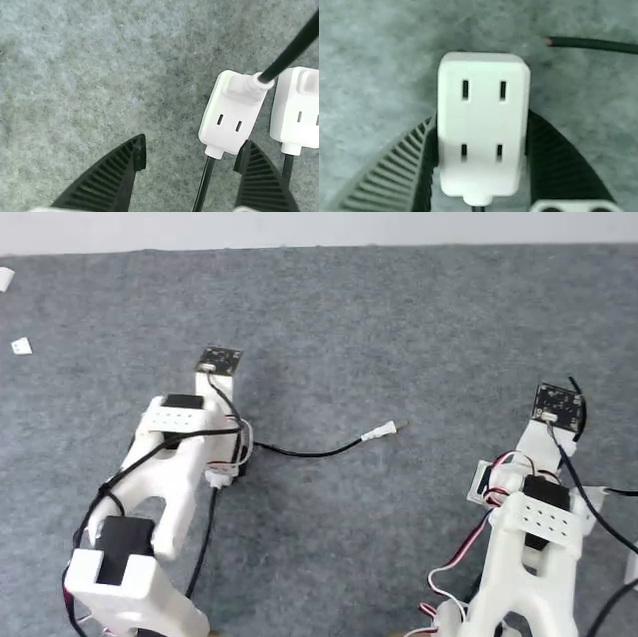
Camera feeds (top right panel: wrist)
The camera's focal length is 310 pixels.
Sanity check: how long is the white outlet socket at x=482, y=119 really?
I'd say 55 millimeters.
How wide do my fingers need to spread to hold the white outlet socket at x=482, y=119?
Around 30 millimeters, I'd say.
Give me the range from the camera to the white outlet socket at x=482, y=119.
Roughly 102 millimeters.
